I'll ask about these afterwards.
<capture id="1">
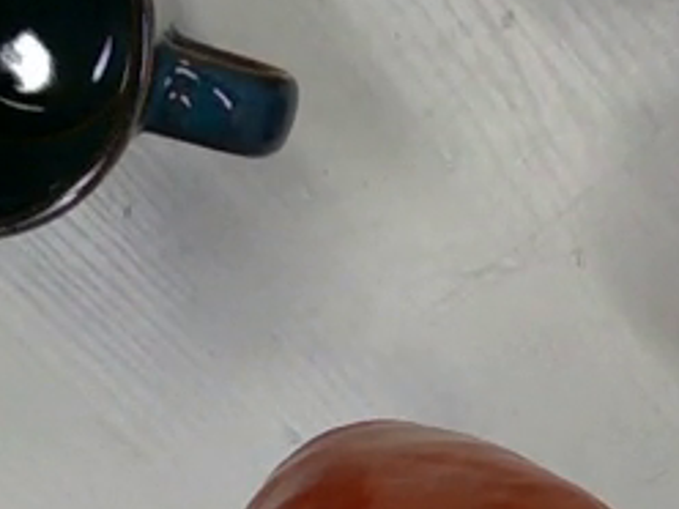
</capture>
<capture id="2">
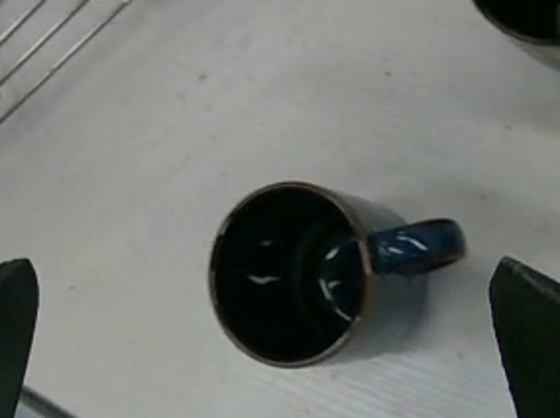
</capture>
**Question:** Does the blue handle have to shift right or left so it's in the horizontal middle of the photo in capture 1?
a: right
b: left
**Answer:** a

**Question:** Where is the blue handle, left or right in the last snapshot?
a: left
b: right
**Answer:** b

